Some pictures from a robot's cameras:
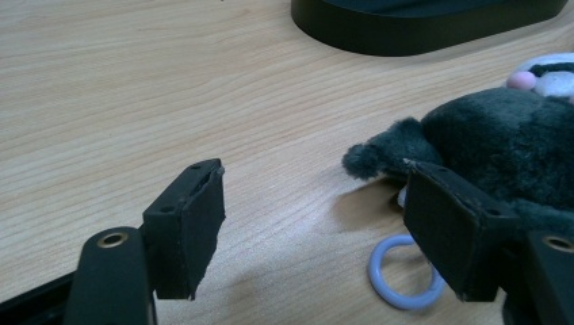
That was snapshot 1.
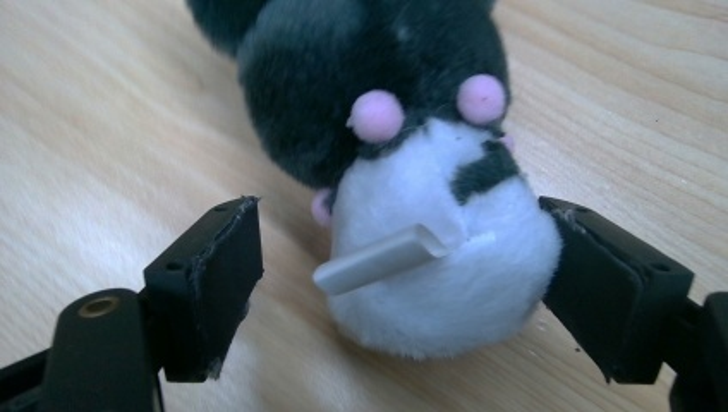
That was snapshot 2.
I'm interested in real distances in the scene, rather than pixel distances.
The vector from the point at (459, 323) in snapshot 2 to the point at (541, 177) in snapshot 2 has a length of 7.6 cm.
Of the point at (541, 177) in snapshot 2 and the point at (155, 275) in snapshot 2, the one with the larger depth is the point at (541, 177) in snapshot 2.
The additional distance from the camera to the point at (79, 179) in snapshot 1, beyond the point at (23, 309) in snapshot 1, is 9.1 cm.
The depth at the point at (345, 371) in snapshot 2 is 11.2 cm.
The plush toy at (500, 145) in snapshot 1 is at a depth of 10.9 cm.
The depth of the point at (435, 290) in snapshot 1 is 11.5 cm.
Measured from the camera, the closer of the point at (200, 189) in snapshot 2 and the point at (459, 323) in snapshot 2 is the point at (459, 323) in snapshot 2.
